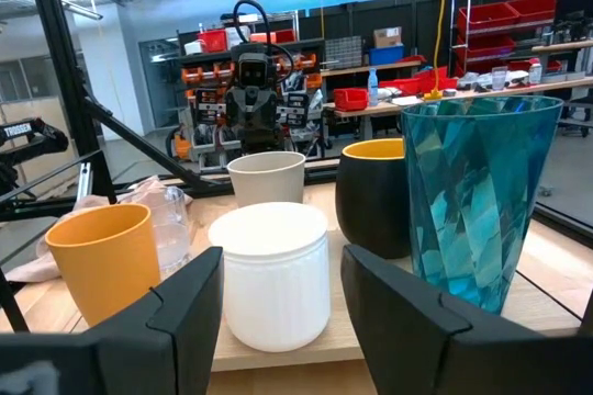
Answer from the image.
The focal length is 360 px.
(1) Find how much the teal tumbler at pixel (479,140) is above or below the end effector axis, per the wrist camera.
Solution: up: 0.015m
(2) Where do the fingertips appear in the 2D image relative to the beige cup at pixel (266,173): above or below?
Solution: below
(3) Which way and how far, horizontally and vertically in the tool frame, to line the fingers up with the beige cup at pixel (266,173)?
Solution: right: 0.007m; down: 0.039m
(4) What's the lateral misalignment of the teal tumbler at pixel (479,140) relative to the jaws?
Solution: right: 0.125m
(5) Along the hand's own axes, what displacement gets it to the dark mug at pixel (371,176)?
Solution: right: 0.102m; down: 0.038m; forward: 0.213m
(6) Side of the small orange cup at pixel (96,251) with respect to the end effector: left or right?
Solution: left
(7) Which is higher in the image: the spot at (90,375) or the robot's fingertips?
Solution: the robot's fingertips
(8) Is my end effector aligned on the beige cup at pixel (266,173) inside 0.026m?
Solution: no
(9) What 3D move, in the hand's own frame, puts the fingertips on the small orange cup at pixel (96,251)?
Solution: left: 0.115m; down: 0.064m; forward: 0.120m
